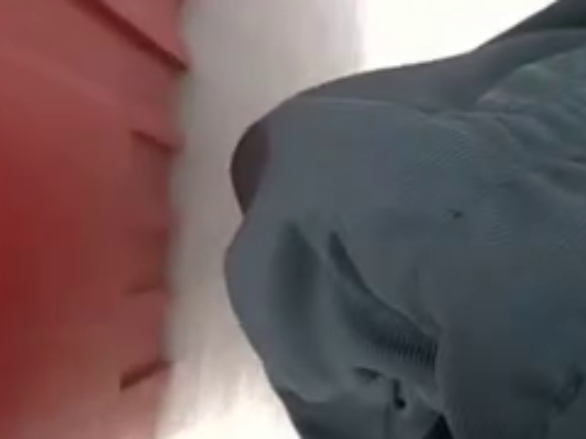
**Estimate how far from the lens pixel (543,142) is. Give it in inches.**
3.8 inches.

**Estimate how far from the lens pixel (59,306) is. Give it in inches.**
8.6 inches.

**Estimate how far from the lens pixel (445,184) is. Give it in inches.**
3.8 inches.

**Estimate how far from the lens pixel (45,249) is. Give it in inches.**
8.2 inches.

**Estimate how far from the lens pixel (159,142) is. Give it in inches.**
12.2 inches.

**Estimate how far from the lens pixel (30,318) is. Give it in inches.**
8.0 inches.

